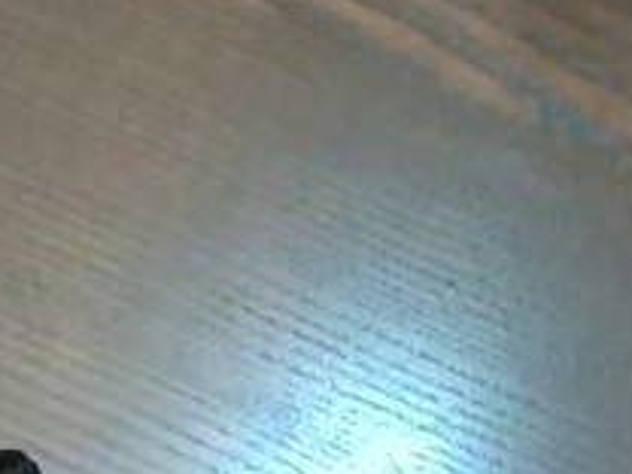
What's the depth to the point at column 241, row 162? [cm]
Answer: 28.5 cm
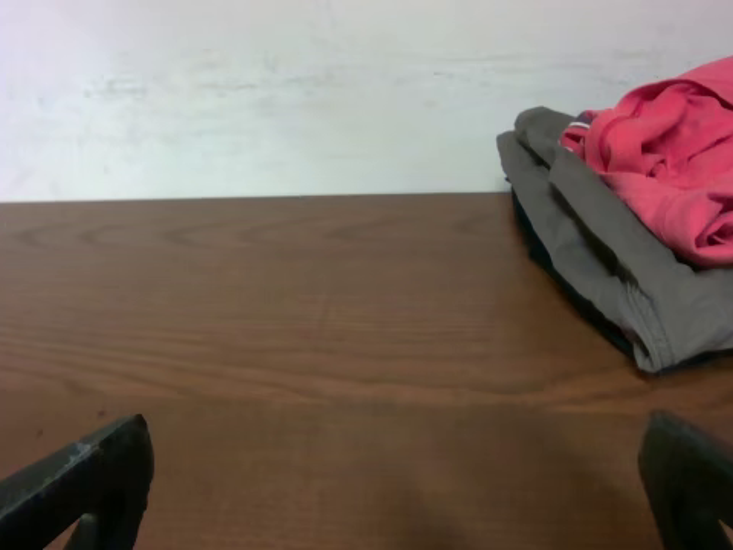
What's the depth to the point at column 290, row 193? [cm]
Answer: 64.6 cm
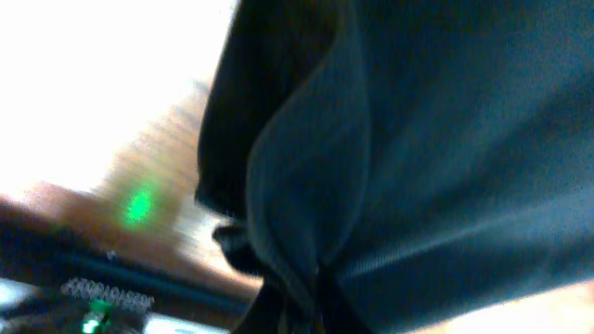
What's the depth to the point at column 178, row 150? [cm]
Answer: 13.0 cm
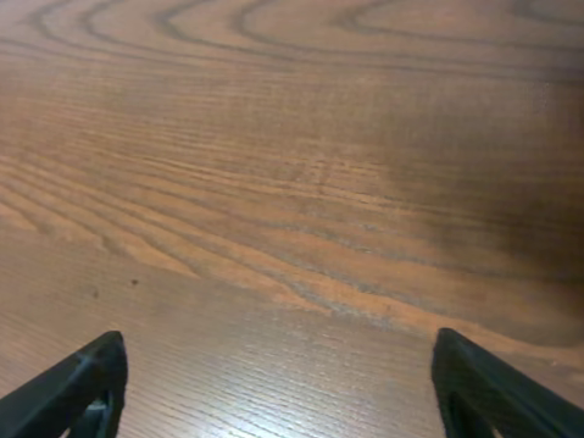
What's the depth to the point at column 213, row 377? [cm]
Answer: 27.9 cm
